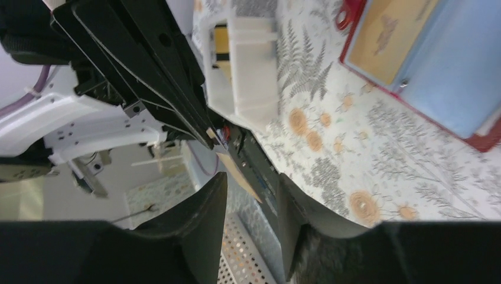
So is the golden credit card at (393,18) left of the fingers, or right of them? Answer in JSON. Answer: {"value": "right"}
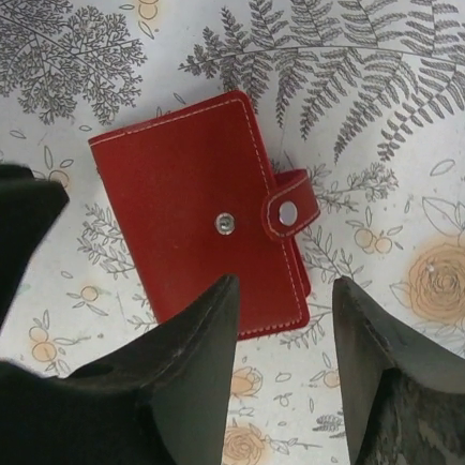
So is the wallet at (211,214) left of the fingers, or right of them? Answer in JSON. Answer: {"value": "left"}
